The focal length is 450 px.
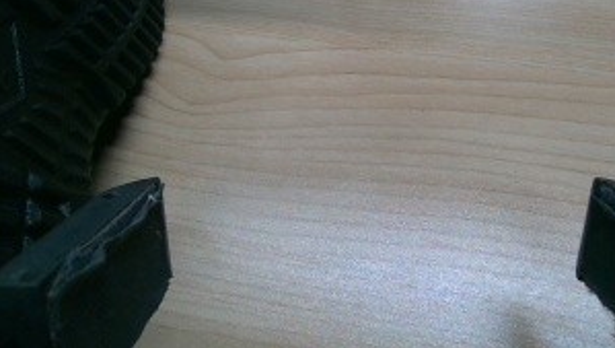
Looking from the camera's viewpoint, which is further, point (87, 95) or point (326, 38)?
point (326, 38)

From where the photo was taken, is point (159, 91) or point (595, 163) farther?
point (159, 91)

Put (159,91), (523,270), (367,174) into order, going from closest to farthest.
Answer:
(523,270) < (367,174) < (159,91)

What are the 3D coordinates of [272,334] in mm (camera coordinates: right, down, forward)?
(-9, 44, 123)

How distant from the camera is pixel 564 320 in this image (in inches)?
4.44

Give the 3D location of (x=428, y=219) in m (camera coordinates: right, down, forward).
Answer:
(0.037, 0.014, 0.133)

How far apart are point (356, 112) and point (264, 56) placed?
48 millimetres

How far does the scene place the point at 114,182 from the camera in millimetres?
159

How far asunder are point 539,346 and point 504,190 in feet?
0.149

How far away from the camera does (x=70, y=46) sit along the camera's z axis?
13.8cm

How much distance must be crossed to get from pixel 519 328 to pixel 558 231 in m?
0.031

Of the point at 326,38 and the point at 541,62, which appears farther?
the point at 326,38

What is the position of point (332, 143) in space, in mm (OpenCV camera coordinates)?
(9, -11, 153)

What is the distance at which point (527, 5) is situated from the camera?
174mm

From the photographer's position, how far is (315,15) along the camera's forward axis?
188mm

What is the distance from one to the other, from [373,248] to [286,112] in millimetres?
61

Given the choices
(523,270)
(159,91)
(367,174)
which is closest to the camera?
(523,270)

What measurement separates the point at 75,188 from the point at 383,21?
0.128 metres

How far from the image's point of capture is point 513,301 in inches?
4.61

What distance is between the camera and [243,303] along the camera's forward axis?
0.129 metres

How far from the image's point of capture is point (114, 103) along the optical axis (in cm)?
15.7

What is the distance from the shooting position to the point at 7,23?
0.123 m
